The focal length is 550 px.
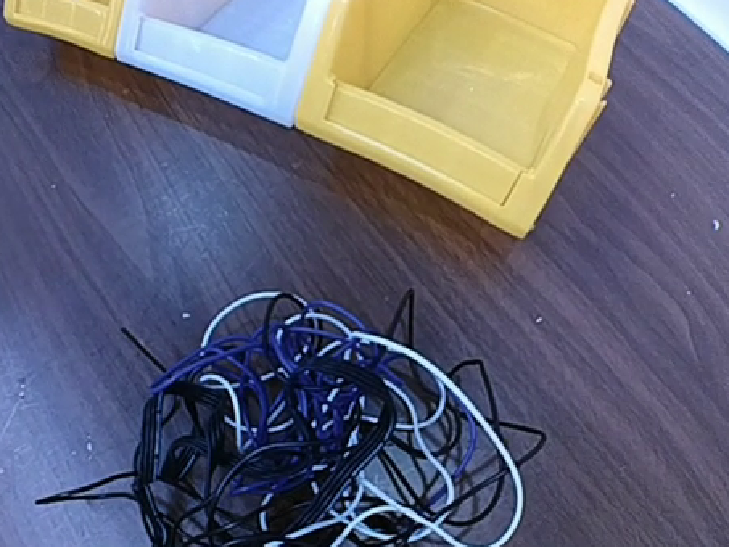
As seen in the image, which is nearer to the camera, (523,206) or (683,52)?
(523,206)

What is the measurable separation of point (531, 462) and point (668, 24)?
1.124ft

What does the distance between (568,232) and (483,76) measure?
107 millimetres

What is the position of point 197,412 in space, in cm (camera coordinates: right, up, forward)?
(-7.0, -5.8, 21.5)

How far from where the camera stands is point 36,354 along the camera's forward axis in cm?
22.9

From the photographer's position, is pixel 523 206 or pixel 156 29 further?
pixel 156 29

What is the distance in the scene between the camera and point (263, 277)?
9.81 inches

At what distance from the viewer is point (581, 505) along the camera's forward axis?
0.693 feet

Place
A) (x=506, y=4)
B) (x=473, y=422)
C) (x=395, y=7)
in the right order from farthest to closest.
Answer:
(x=506, y=4)
(x=395, y=7)
(x=473, y=422)

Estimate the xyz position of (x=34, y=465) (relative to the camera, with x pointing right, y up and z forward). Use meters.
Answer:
(-0.150, -0.087, 0.207)

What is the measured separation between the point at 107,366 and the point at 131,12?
189 mm

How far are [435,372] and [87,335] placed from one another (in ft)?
0.53

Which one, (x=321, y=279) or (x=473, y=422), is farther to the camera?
(x=321, y=279)

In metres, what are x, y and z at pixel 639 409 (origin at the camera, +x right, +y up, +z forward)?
(0.130, -0.062, 0.229)

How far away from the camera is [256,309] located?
0.795 ft

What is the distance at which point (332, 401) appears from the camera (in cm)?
17.6

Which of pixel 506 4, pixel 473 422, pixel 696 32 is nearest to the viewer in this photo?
pixel 473 422

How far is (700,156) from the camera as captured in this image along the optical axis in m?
0.29

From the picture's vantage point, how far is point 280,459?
0.17m

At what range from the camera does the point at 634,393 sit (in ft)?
0.76

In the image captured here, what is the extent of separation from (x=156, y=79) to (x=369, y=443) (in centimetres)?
25.0

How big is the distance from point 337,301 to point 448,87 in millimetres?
143

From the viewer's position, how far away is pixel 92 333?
0.769 ft
